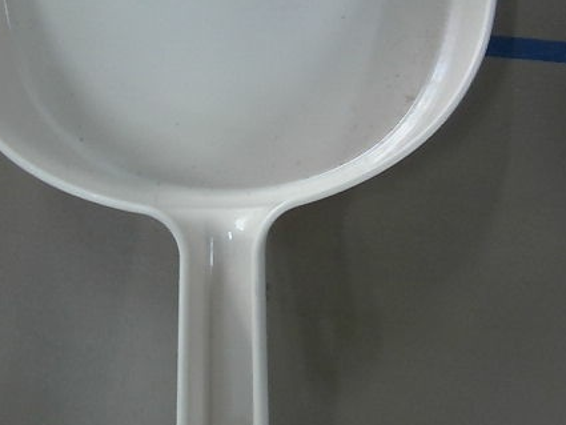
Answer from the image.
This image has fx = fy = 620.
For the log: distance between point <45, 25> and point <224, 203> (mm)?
131 millimetres

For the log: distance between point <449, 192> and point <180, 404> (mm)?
162 millimetres

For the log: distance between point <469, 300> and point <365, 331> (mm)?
54 millimetres

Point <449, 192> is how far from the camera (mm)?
304 millimetres

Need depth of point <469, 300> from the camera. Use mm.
303 millimetres

